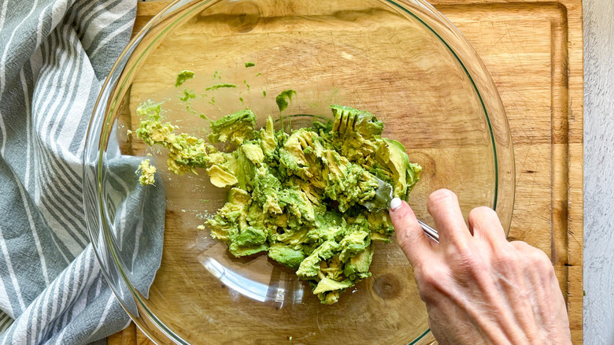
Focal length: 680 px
<question>How long is the mashed avocado seen at (x=297, y=187), as best you can tell, in millimeters? Just the number.</question>
<answer>172</answer>
<question>To pick up the mashed avocado seen at (x=297, y=187), how wide is it across, in millimeters? Just the number.</question>
<answer>103</answer>
<question>Depth to the metal fork, please. Answer in millimeters. Just the number.</question>
<answer>420</answer>
<question>How far is the mashed avocado seen at (x=297, y=187) from where the picture was taken, in millimeters? Just the number.</question>
<answer>437</answer>
